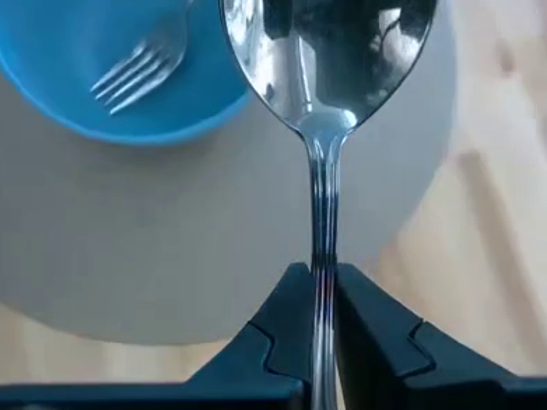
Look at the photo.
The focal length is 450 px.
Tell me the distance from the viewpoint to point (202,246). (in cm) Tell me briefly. The range from the camera to point (202,246) is 28.2 cm.
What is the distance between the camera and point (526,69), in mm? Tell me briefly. Point (526,69) is at a depth of 308 mm.
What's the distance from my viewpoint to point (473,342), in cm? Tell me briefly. The camera sees point (473,342) at a depth of 28.2 cm.
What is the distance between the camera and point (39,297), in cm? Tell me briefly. Point (39,297) sits 27.3 cm from the camera.
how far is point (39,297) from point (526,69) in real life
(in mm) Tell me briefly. The distance of point (526,69) from point (39,297) is about 348 mm.
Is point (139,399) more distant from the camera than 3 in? no
